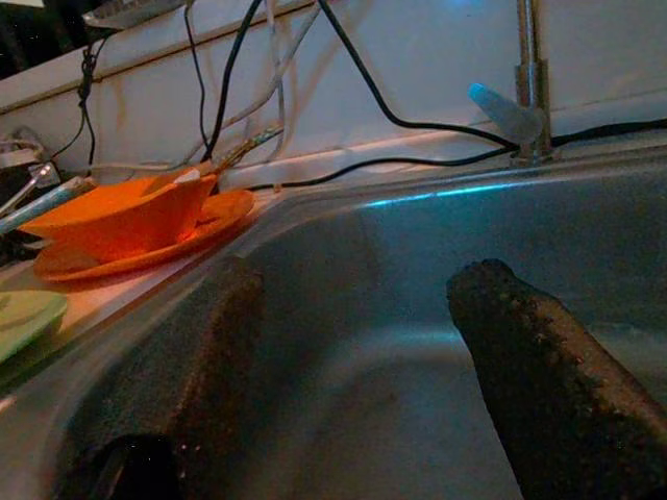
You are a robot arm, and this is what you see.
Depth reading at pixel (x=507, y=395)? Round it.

0.08 m

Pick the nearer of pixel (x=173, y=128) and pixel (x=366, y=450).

pixel (x=366, y=450)

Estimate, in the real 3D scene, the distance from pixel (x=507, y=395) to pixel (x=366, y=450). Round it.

0.30 m

